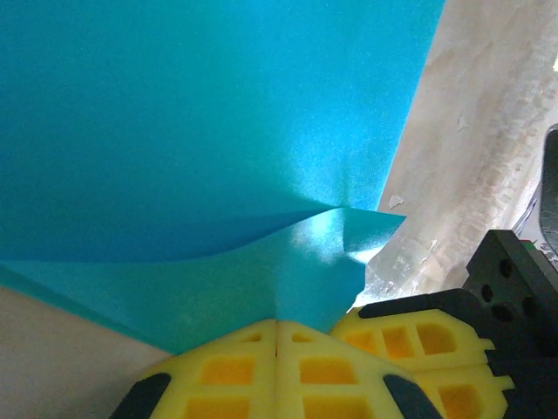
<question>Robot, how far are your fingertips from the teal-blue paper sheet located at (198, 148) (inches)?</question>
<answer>2.4 inches</answer>
